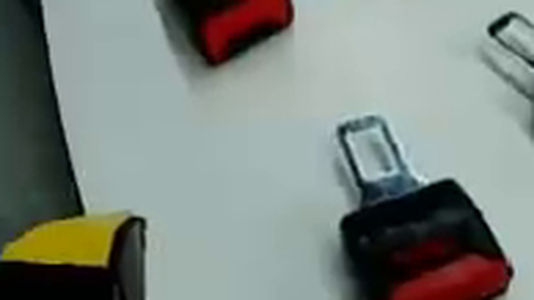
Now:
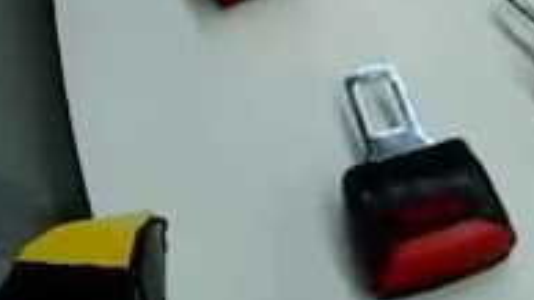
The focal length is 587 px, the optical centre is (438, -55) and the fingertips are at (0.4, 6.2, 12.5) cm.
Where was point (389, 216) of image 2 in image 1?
[387, 258]
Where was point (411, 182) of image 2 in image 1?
[406, 224]
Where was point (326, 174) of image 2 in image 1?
[324, 222]
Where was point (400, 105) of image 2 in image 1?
[392, 149]
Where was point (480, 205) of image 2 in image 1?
[475, 241]
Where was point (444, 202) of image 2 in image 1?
[440, 241]
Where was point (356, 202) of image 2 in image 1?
[354, 246]
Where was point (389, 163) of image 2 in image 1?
[384, 207]
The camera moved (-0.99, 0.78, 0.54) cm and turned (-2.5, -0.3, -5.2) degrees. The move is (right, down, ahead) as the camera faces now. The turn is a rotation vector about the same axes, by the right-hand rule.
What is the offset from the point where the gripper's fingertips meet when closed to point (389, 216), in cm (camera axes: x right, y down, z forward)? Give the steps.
In image 1: (387, 258)
Lens distortion: too large to triangulate
Depth ≈ 17.3 cm
Right of the camera ≈ -1.6 cm
Down from the camera ≈ 8.6 cm
Offset = (right, down, depth) - fingertips = (-1.6, 8.6, 17.3) - (0.4, 6.2, 12.5) = (-2.0, 2.4, 4.8) cm
Is that point where the fingertips would close? no
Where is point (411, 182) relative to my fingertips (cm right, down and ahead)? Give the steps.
In image 1: (406, 224)
Lens distortion: too large to triangulate
Depth ≈ 18.2 cm
Right of the camera ≈ -0.9 cm
Down from the camera ≈ 7.8 cm
Offset = (right, down, depth) - fingertips = (-0.9, 7.8, 18.2) - (0.4, 6.2, 12.5) = (-1.3, 1.6, 5.7) cm
Is that point where the fingertips would close? no
